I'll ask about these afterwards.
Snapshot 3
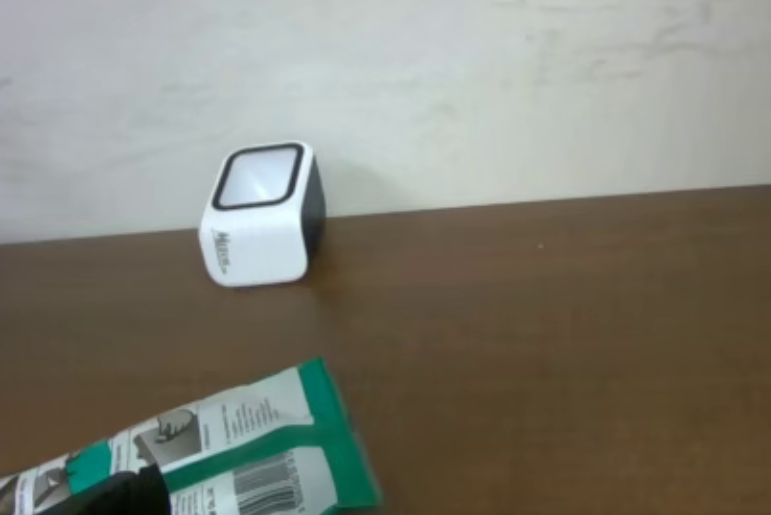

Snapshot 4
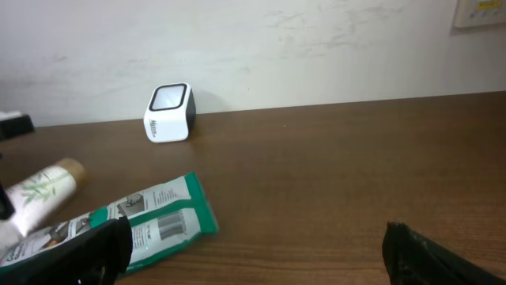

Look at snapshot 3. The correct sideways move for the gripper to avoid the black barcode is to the right.
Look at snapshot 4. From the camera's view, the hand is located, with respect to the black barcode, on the right.
